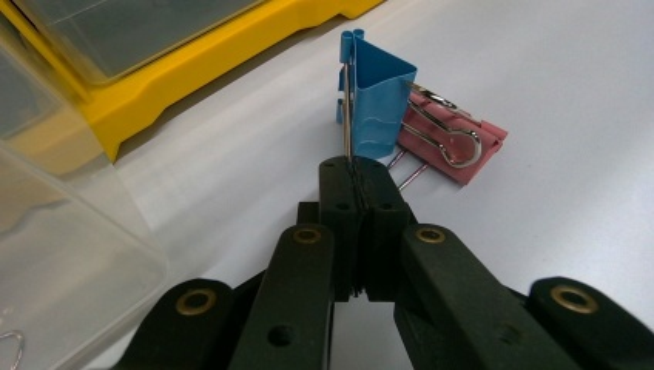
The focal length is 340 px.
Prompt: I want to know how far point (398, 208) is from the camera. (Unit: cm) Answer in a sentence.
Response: Point (398, 208) sits 7.7 centimeters from the camera.

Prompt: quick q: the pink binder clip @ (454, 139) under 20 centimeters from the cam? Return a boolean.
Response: true

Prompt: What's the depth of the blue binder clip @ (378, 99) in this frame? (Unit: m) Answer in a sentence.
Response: In camera coordinates, the blue binder clip @ (378, 99) has a depth of 0.094 meters.

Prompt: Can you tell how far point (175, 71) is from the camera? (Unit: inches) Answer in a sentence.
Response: Point (175, 71) sits 5.4 inches from the camera.

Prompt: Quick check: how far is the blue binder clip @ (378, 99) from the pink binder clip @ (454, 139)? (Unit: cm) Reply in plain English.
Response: Straight-line distance, the blue binder clip @ (378, 99) to the pink binder clip @ (454, 139): 3.8 centimeters.

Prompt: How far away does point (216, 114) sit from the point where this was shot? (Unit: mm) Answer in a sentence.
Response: From the lens, point (216, 114) is about 154 millimeters away.

